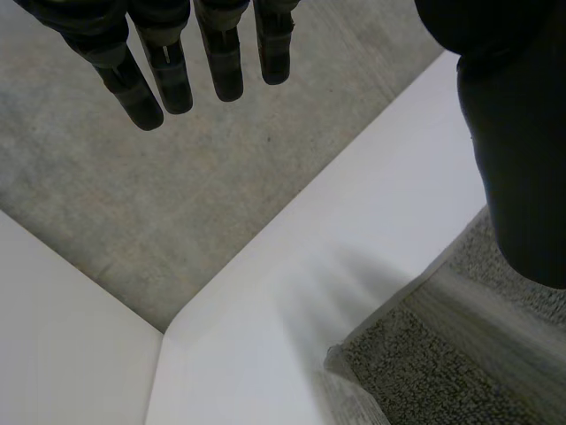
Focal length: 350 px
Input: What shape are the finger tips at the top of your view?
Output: They are long and narrow with rounded ends.
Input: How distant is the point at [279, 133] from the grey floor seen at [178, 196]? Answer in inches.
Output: I get 7.6 inches.
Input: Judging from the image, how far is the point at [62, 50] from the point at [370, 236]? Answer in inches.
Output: Close to 19.3 inches.
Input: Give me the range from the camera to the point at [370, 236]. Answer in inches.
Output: 13.4 inches from the camera.
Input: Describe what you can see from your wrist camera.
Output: Several black robot fingers reach in from the top, with a thicker dark one at the right. Beyond them are smooth white surfaces meeting at a corner, and a mottled grey floor. At the lower right is a speckled, textured grey material with a paler ribbed edge.
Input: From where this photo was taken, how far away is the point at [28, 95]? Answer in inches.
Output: 19.1 inches from the camera.
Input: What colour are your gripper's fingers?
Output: They are black.
